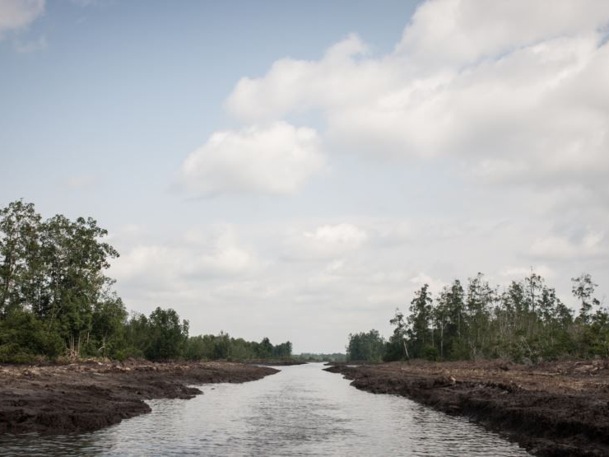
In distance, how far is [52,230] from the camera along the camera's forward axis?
79.3 m

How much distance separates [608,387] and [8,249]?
238 ft

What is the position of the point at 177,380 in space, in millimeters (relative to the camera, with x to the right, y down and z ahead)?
(-15063, 18074, 61036)

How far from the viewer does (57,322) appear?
73.6 m

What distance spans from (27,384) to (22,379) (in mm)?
3280

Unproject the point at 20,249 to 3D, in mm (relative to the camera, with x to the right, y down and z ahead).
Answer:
(-40242, 3023, 73359)

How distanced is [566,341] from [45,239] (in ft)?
255

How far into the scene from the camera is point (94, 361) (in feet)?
241

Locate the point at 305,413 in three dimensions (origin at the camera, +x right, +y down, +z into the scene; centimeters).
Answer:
(11, 1293, 3570)

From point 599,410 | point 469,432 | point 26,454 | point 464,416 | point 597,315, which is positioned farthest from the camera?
point 597,315

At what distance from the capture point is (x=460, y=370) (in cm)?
6994

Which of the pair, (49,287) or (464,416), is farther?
(49,287)

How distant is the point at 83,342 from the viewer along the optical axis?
261 feet

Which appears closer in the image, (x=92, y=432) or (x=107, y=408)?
(x=92, y=432)

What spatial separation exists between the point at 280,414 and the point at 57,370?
93.3ft

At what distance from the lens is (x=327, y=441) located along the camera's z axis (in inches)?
944

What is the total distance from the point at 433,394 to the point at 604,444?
81.5ft

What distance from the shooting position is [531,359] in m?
75.6

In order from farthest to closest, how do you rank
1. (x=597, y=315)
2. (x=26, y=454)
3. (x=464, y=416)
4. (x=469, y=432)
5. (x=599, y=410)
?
(x=597, y=315), (x=464, y=416), (x=469, y=432), (x=599, y=410), (x=26, y=454)

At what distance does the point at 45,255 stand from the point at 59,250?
84.9 inches

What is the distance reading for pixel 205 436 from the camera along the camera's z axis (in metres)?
24.7

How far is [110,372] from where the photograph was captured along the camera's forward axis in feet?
195

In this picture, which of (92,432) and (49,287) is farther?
(49,287)
